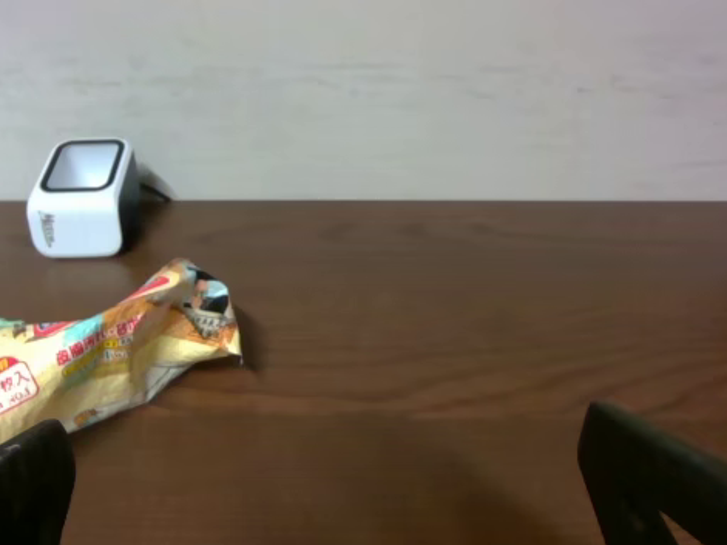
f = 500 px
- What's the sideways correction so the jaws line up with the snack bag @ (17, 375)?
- Close to 152 mm left.
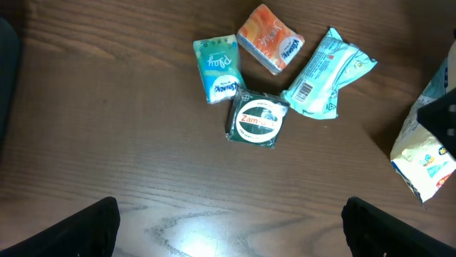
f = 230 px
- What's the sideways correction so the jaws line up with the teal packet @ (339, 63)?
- Close to 138 mm right.
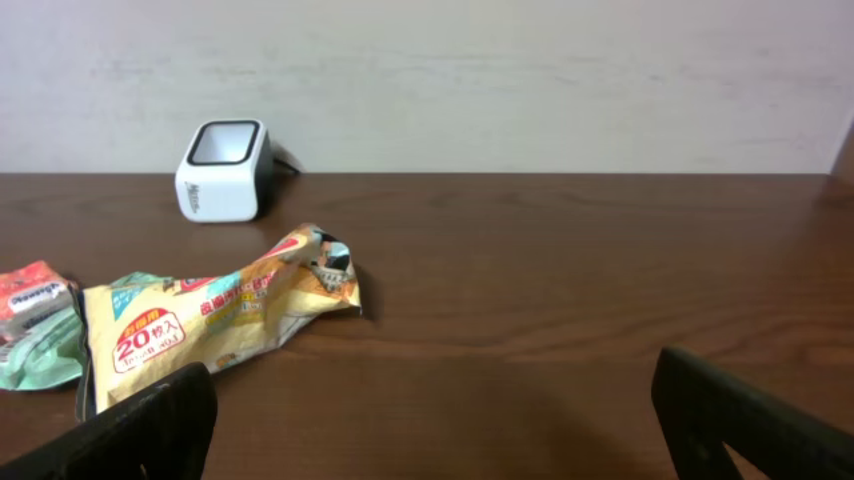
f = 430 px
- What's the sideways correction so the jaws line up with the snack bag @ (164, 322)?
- Close to 154 mm left.
